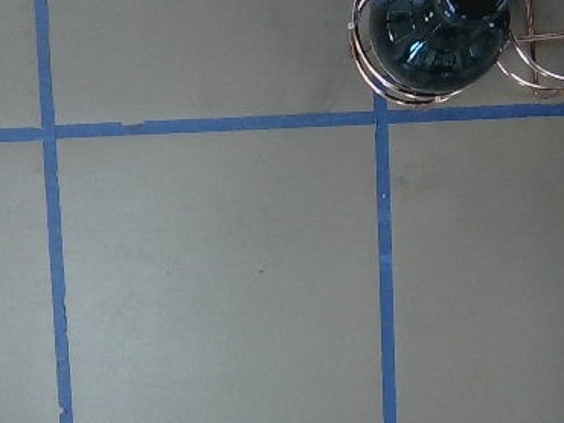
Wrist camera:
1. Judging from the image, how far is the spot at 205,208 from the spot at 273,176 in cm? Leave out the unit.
5.6
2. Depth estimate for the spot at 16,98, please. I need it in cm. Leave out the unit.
53.8
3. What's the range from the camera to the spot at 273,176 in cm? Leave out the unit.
52.2
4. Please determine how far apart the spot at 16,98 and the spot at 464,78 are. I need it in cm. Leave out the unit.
34.5
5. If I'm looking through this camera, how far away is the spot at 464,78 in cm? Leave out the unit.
34.5
